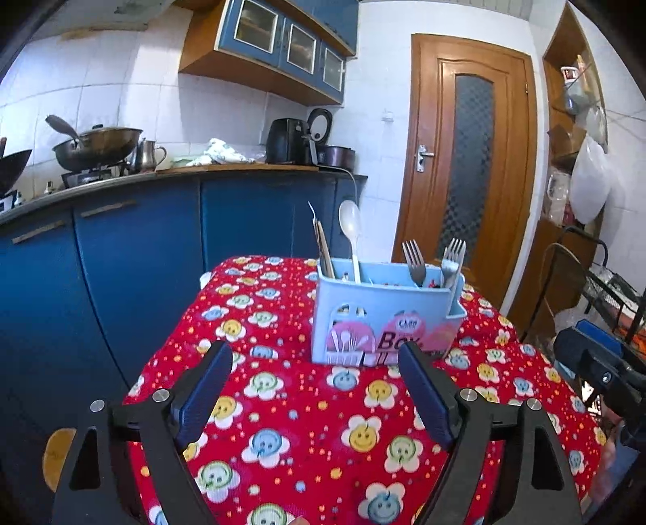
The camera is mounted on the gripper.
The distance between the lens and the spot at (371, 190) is 160.3 centimetres.
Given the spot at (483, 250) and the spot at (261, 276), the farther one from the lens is the spot at (483, 250).
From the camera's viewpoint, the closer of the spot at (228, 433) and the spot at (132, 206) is the spot at (228, 433).
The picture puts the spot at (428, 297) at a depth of 24.4 centimetres.
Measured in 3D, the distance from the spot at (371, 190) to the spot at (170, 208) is 135.0 centimetres.
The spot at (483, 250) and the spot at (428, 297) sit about 144.4 centimetres from each other.
